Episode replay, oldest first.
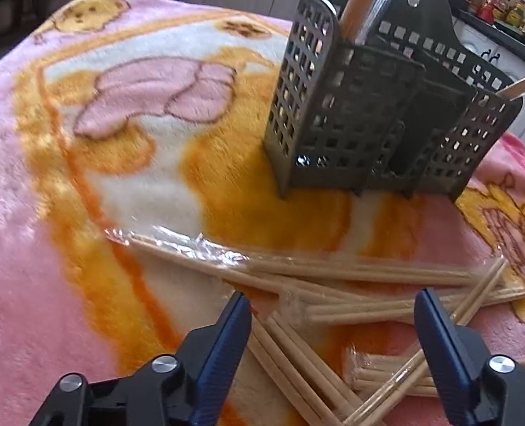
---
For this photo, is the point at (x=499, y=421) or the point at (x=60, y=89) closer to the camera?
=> The point at (x=499, y=421) is the nearer one.
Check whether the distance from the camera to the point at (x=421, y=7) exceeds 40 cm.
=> No
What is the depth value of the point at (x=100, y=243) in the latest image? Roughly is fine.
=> It's roughly 17 cm from the lens.
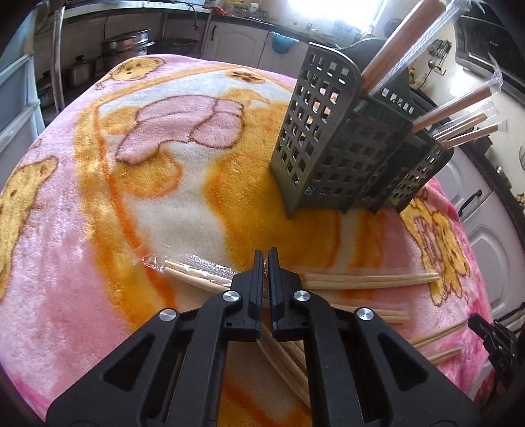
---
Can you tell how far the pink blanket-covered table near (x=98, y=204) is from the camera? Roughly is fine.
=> Roughly 12 cm.
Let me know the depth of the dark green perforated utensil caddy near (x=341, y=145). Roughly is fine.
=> Roughly 12 cm from the viewpoint.
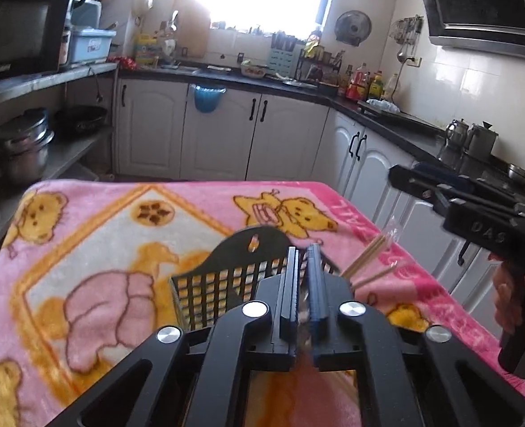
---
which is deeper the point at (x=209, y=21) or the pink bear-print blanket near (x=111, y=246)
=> That's the point at (x=209, y=21).
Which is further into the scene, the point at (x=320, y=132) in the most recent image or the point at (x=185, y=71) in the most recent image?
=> The point at (x=320, y=132) in the most recent image is further.
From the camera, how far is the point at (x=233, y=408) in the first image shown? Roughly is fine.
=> Depth: 13 cm.
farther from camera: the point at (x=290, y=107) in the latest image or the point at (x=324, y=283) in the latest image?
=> The point at (x=290, y=107) in the latest image is further.
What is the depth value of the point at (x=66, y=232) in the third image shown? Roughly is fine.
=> Looks like 41 cm.
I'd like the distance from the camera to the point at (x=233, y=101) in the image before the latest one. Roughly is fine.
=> Depth: 27 cm.
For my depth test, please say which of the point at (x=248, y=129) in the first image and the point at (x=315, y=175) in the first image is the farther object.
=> The farther one is the point at (x=248, y=129) in the first image.
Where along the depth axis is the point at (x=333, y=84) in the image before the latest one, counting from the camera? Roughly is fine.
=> 10 cm or so.
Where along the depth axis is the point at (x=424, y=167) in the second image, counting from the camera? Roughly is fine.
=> Its depth is about 16 cm.
